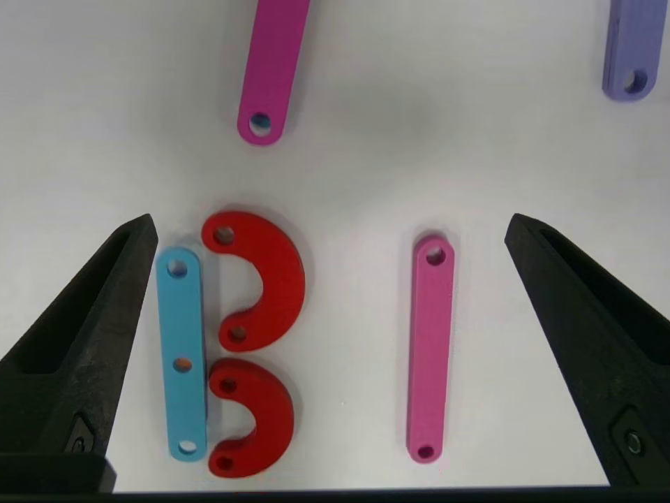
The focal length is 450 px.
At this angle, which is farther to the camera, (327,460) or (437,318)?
(327,460)

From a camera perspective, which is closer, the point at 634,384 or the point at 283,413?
the point at 634,384

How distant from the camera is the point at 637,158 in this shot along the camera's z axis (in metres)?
0.214

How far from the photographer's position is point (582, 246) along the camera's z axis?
22.5 cm

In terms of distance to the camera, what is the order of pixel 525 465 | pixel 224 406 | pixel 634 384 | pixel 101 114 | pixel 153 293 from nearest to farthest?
pixel 634 384, pixel 101 114, pixel 153 293, pixel 224 406, pixel 525 465

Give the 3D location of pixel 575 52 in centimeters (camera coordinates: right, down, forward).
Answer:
(10.2, -8.5, 19.8)

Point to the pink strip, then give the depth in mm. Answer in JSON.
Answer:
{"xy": [433, 349], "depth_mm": 228}

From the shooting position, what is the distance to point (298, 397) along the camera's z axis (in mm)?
239

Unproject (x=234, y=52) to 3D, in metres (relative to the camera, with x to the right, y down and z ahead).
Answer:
(-0.043, -0.085, 0.187)

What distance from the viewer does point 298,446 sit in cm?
24.9

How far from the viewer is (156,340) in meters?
0.224

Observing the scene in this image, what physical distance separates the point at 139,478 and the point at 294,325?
0.132 m

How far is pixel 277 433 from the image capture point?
0.237 m

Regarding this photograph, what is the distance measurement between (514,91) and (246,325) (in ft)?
0.528

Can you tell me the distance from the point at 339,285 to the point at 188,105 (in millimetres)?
108

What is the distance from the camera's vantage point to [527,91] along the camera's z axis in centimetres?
20.2

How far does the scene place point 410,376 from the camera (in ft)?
0.779

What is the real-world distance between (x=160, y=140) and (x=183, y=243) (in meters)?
0.048
